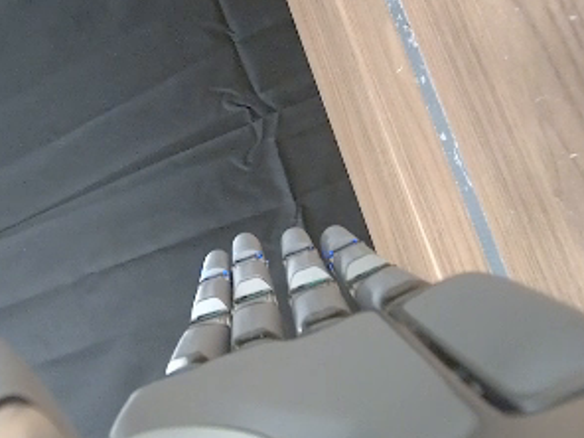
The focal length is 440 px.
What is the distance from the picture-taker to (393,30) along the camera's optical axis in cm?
32.2

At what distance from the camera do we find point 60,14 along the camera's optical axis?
534 mm

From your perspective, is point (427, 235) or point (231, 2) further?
point (231, 2)

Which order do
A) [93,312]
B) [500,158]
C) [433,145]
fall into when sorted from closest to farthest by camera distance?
1. [500,158]
2. [433,145]
3. [93,312]

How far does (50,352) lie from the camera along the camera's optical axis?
0.47 metres

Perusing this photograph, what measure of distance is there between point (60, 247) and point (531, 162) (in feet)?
1.54

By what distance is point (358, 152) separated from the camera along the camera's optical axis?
0.48 metres

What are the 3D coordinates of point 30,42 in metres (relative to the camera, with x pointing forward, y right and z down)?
(0.528, -0.347, -0.218)

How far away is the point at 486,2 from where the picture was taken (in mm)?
227

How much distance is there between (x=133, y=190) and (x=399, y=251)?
0.30 meters

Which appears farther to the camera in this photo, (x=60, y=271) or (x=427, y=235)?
(x=60, y=271)

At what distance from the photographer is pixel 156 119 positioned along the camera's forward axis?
0.52 metres

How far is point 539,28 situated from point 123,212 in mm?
426

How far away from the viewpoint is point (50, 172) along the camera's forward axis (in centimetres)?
50.4

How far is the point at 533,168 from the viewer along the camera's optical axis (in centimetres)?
23.4

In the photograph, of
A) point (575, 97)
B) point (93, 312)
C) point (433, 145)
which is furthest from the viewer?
point (93, 312)

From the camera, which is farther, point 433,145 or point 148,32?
point 148,32

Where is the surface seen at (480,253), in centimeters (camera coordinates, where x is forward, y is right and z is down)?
(31.3, 11.3, 2.1)

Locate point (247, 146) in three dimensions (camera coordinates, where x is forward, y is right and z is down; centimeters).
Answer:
(51.7, -5.5, -7.7)

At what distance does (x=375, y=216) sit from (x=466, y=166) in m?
0.20

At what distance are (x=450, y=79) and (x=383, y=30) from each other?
83mm

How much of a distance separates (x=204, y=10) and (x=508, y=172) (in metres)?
0.42

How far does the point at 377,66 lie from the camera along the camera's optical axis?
1.203 feet
